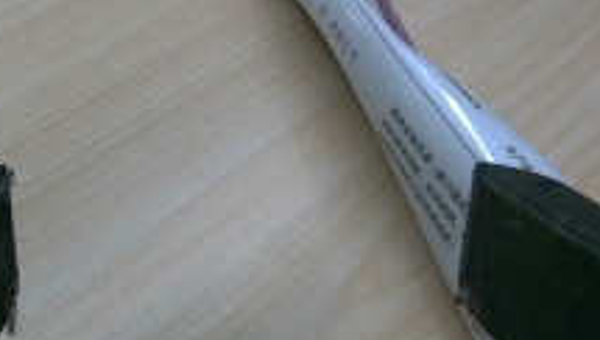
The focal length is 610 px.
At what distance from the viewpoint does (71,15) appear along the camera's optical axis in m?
0.175

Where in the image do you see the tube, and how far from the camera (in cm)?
[361,29], 15.2 cm

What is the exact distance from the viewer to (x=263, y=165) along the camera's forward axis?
160 millimetres

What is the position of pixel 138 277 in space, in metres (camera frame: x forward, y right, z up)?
(0.136, -0.037, -0.025)

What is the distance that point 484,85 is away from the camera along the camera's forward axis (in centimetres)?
18.9

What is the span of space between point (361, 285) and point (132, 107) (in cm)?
7.6

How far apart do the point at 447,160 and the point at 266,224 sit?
4.5cm

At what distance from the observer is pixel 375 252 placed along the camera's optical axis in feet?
0.501

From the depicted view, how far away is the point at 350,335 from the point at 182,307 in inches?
1.49

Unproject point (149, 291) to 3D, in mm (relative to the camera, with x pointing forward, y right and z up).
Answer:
(135, -35, -28)

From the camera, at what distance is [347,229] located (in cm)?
15.5

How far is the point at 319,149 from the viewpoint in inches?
6.54

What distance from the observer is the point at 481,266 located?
97mm

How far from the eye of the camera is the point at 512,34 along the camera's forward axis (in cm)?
20.4

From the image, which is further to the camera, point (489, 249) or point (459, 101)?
point (459, 101)

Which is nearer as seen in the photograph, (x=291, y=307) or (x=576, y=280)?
(x=576, y=280)

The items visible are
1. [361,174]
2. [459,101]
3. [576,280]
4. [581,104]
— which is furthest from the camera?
[581,104]

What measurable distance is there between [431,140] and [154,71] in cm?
7.9
